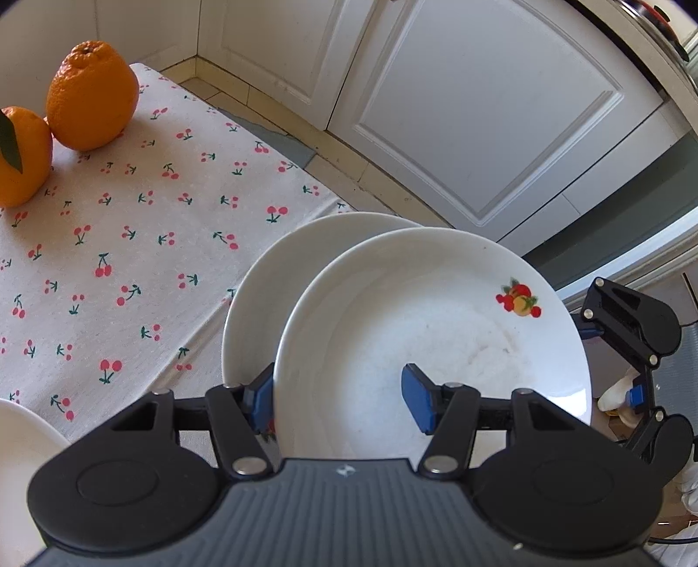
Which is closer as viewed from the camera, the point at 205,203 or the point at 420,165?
the point at 205,203

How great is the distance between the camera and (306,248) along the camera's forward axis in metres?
0.179

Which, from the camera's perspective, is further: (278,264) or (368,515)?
(278,264)

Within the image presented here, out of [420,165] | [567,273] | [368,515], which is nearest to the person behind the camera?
[368,515]

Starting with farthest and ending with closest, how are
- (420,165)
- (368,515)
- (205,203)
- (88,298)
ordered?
(420,165)
(205,203)
(88,298)
(368,515)

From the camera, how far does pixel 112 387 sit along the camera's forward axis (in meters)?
0.145

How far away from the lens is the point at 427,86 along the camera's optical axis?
2.024ft

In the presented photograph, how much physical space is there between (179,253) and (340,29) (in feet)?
2.425

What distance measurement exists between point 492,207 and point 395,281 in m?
0.721

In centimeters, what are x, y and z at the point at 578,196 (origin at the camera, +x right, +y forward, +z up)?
(53.1, 57.7, 22.1)

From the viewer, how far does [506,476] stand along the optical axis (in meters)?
0.051

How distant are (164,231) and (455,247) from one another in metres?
0.182

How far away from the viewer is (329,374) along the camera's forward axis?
0.150 meters

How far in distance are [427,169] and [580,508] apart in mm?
864

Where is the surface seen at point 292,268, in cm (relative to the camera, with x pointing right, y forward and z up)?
(-2.9, 17.5, 1.3)

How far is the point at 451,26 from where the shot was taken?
0.471 m

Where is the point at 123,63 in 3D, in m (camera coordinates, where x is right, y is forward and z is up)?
(-0.170, 0.156, 0.176)

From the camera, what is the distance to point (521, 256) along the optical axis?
81.0 centimetres

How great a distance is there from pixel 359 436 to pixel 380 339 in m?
0.050

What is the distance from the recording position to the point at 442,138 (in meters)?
0.704

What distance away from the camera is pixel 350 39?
60.3 cm

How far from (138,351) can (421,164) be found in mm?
808

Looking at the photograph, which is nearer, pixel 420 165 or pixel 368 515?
pixel 368 515
